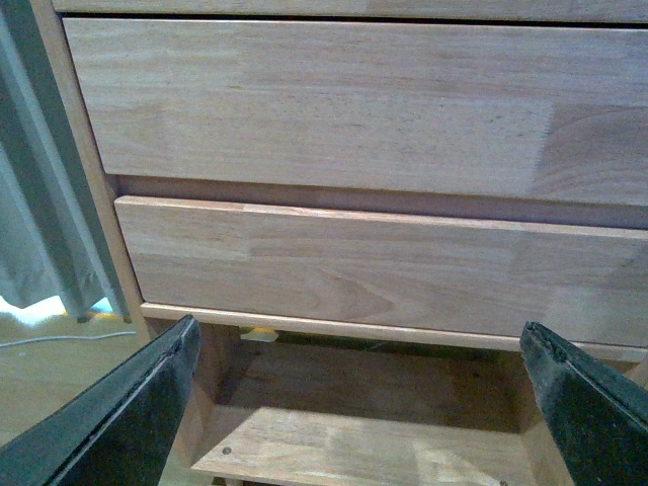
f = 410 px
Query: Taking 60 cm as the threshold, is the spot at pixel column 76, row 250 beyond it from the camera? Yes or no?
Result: Yes.
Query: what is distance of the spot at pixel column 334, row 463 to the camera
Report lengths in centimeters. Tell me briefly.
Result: It's 62.6 cm away.
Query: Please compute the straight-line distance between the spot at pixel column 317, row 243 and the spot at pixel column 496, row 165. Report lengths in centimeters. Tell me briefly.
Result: 17.3 cm
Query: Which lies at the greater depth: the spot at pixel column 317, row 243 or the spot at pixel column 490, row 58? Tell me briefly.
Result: The spot at pixel column 317, row 243.
